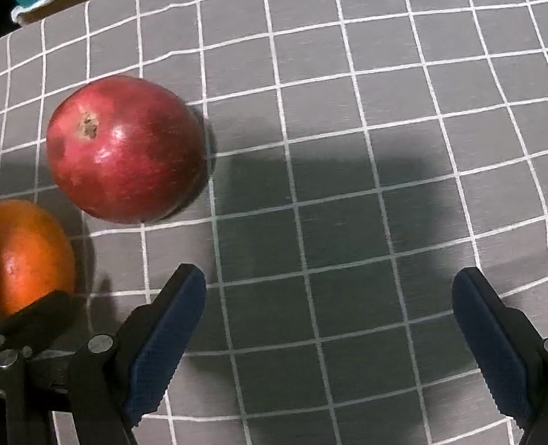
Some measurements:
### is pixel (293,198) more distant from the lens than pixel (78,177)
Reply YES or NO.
YES

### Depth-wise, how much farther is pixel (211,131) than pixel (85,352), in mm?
108 millimetres

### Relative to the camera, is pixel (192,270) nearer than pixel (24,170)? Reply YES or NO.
YES

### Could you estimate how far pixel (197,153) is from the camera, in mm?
157 millimetres

